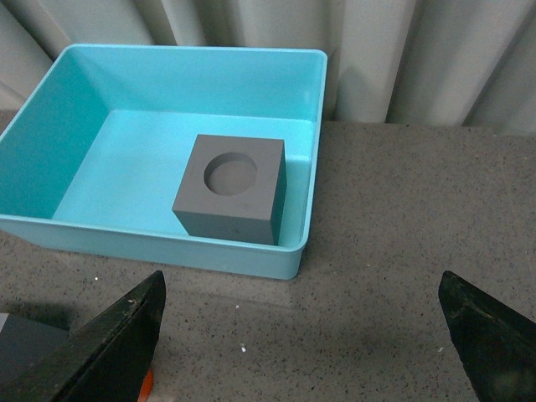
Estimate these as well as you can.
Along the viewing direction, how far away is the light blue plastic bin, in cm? 43.6
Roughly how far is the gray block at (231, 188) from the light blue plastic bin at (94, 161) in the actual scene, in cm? 23.4
